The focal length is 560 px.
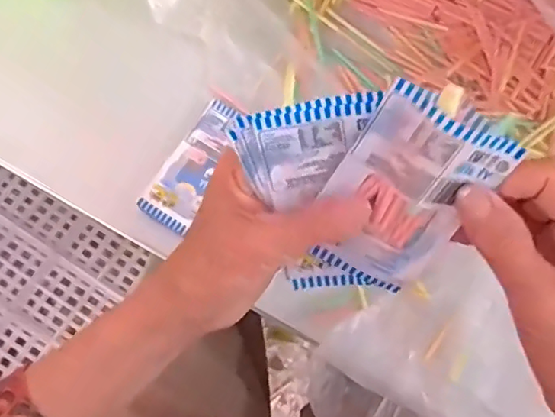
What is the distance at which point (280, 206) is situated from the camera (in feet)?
0.908

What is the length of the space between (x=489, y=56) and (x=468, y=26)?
0.108ft

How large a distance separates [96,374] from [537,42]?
1.319 feet

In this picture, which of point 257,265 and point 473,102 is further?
point 473,102

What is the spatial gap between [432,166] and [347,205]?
4.3 cm

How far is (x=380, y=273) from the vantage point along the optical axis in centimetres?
28.1

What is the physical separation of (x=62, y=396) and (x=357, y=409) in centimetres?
19.3

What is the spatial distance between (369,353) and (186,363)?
0.740 feet

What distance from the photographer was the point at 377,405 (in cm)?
38.2

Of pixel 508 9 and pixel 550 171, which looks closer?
pixel 550 171

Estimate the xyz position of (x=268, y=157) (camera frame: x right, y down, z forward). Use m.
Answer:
(-0.004, -0.023, 0.256)

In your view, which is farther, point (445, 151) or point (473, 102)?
point (473, 102)

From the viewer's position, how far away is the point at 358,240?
26.9cm

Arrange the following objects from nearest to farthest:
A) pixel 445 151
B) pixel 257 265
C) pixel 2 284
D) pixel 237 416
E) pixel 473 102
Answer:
1. pixel 445 151
2. pixel 257 265
3. pixel 473 102
4. pixel 237 416
5. pixel 2 284

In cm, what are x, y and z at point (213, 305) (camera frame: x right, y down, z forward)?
(-3.2, 4.9, 28.3)

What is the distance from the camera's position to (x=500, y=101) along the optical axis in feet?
1.451

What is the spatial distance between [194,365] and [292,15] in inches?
13.29

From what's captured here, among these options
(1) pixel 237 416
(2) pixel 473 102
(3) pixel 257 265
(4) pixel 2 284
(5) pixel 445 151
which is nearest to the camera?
(5) pixel 445 151

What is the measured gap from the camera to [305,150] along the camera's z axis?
0.253 meters

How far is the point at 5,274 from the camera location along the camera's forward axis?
2.490 ft

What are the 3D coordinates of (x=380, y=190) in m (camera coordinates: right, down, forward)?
(0.048, -0.008, 0.258)

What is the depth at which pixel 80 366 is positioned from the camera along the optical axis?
290 mm

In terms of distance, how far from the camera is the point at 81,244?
0.782 m
